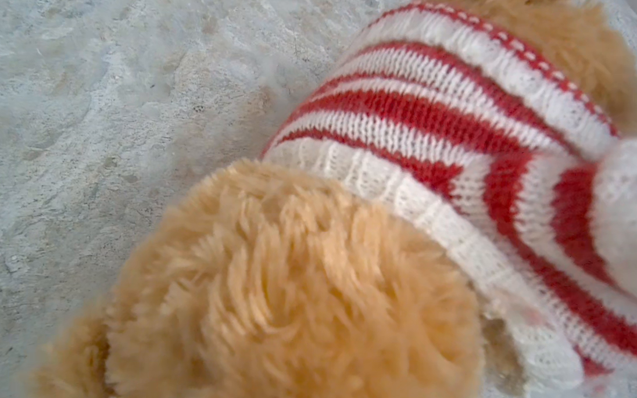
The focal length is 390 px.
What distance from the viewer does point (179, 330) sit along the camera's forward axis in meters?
0.080

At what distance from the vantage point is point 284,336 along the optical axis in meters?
0.071

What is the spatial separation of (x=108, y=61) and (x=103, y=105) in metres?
0.030

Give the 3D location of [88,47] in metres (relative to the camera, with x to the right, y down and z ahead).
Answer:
(-0.134, -0.082, 0.237)

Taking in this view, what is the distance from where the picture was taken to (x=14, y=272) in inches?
6.84

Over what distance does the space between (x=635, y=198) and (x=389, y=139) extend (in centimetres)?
5.4

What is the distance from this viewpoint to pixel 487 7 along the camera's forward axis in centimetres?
12.1

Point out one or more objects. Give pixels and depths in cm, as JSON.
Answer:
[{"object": "red-and-white striped knitted sweater", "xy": [439, 113], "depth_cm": 10.4}]

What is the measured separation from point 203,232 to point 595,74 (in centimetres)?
11.8

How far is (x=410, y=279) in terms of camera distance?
80 mm

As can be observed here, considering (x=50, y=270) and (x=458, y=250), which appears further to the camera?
(x=50, y=270)

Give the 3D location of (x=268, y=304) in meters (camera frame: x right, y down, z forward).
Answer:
(-0.010, 0.019, 0.075)

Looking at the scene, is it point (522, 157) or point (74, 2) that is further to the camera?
point (74, 2)

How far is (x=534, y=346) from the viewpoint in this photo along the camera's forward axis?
0.280 feet

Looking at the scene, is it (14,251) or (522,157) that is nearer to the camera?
(522,157)

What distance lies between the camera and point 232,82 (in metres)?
0.259

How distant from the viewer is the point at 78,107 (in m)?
0.219

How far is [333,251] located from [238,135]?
17.8 centimetres
